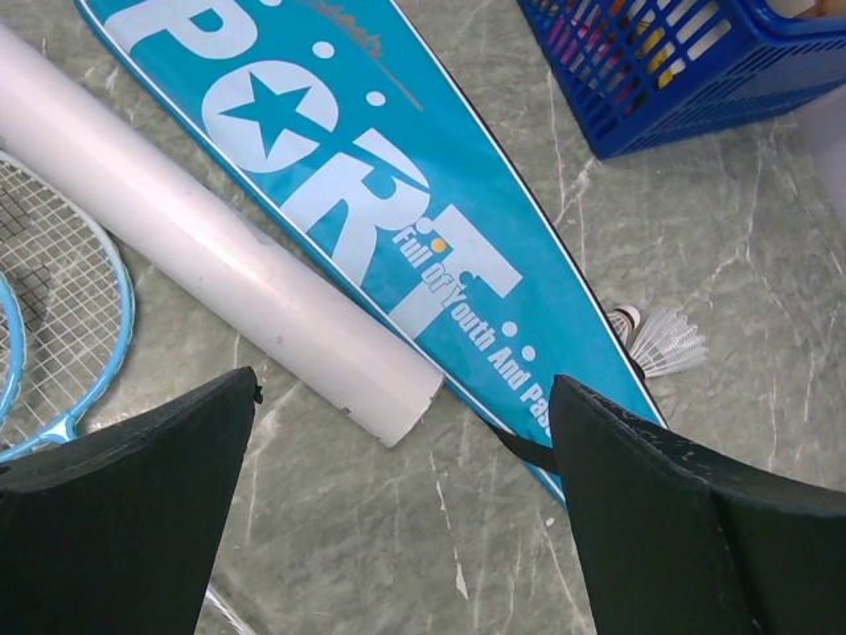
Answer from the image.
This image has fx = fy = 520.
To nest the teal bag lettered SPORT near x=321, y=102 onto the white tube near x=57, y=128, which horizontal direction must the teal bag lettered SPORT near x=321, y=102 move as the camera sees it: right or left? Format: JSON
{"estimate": "left"}
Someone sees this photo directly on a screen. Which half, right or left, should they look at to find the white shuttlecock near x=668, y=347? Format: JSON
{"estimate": "right"}
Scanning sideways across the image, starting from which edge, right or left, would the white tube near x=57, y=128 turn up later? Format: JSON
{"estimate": "right"}
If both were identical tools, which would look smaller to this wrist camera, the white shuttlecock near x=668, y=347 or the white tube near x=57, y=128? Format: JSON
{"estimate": "the white shuttlecock"}
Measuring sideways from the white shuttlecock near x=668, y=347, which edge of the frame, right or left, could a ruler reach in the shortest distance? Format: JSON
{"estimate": "right"}
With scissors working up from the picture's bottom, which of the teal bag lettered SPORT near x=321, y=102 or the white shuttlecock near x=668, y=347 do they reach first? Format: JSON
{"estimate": "the white shuttlecock"}
